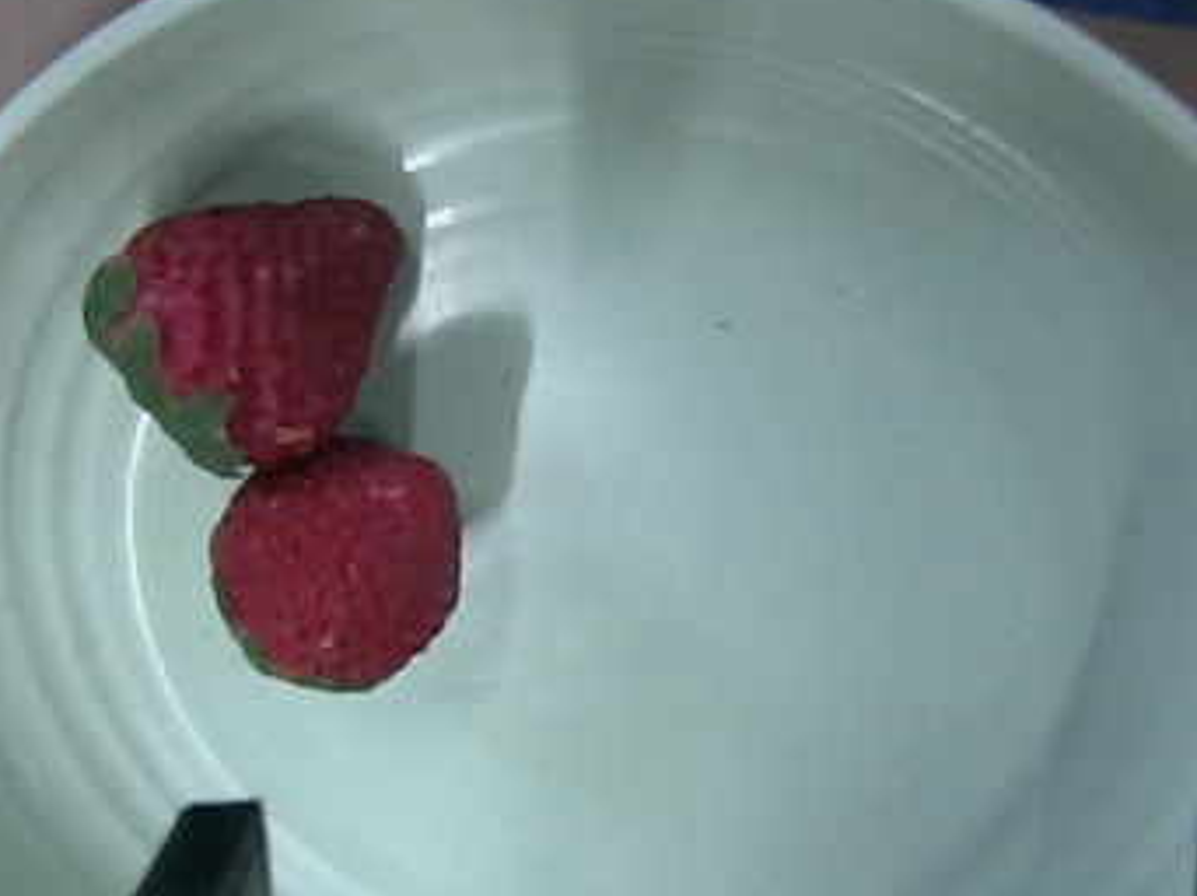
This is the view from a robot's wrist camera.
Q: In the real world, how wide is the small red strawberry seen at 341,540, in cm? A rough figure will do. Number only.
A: 3
